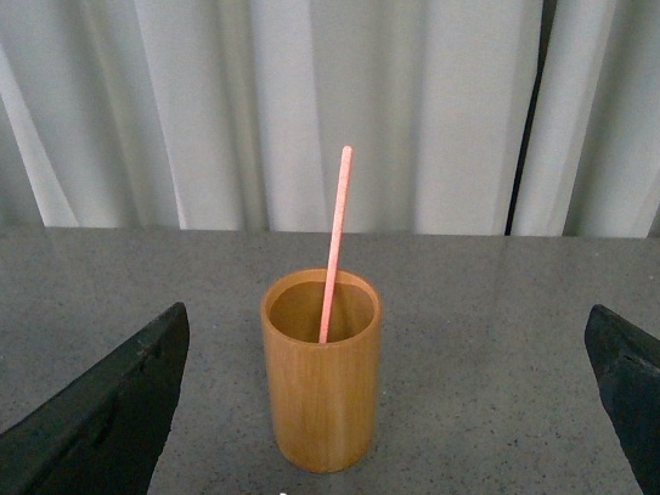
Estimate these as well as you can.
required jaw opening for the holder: 7.4 centimeters
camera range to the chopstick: 35.0 centimeters
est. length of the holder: 14.7 centimeters
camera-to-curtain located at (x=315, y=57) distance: 52.2 centimeters
